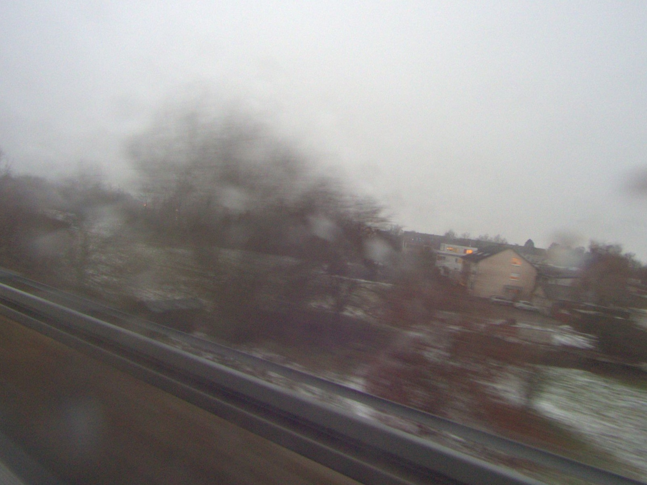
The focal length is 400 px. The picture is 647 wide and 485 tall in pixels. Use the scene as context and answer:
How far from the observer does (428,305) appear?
1217 centimetres

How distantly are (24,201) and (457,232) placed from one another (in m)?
20.6

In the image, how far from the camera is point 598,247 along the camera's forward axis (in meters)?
77.1

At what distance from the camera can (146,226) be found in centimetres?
1041

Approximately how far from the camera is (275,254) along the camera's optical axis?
933cm

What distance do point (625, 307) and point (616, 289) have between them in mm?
1941

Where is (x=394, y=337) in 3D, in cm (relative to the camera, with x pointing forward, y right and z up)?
(1182, 211, -273)

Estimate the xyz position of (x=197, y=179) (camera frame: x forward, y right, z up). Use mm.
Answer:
(10438, -3246, 1563)

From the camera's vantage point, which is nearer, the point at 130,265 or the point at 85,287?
the point at 130,265

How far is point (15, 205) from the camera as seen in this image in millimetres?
19484

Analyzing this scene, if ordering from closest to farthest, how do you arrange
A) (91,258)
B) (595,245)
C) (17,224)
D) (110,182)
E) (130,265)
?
(130,265)
(17,224)
(91,258)
(110,182)
(595,245)

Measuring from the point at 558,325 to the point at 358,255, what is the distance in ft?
54.0

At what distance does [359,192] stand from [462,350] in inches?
231

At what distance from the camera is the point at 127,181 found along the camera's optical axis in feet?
32.8

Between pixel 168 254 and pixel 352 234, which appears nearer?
pixel 168 254

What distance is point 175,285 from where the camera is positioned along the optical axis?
11699 millimetres

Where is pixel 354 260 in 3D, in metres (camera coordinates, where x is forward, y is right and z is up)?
(10.57, 0.81, -0.46)

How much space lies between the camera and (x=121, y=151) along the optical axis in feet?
29.9

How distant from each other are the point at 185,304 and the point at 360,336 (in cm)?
2803

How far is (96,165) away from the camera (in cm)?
2207

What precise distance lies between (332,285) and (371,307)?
4.69 ft

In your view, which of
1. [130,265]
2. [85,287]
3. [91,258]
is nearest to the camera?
[130,265]

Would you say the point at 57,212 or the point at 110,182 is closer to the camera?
the point at 57,212
